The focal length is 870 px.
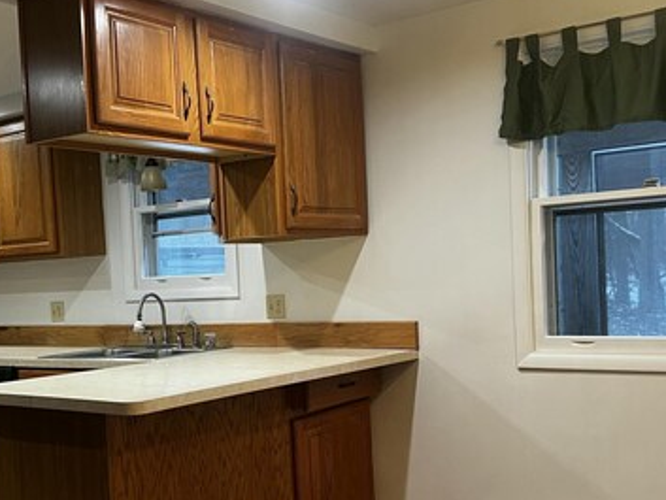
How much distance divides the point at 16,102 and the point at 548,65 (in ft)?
9.03

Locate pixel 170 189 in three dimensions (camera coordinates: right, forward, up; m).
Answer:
(-0.83, 4.43, 0.31)

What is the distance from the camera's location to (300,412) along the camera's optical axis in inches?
128

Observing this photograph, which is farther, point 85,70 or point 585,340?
point 585,340

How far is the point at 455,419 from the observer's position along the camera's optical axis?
3.56 metres

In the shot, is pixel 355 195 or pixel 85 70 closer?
pixel 85 70

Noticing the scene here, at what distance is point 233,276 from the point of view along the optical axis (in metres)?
4.11

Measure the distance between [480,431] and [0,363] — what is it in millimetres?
2272

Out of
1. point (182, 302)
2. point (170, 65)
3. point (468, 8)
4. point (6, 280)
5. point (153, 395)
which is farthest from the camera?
point (6, 280)

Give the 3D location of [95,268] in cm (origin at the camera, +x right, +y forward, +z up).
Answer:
(-130, 469, -10)

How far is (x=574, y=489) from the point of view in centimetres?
330

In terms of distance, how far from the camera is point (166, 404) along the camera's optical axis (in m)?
2.39

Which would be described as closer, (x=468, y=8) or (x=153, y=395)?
(x=153, y=395)

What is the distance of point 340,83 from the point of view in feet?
12.1

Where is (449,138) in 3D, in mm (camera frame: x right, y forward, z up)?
(468, 3591, 446)

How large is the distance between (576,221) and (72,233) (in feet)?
8.33

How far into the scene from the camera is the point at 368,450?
3708mm

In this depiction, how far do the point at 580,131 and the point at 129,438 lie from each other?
194cm

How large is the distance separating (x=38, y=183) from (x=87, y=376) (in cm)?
190

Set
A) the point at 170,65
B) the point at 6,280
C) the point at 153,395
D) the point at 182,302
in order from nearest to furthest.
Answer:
1. the point at 153,395
2. the point at 170,65
3. the point at 182,302
4. the point at 6,280

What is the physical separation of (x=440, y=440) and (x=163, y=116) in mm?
1748

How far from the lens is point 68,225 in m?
4.48

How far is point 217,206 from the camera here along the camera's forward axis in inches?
139
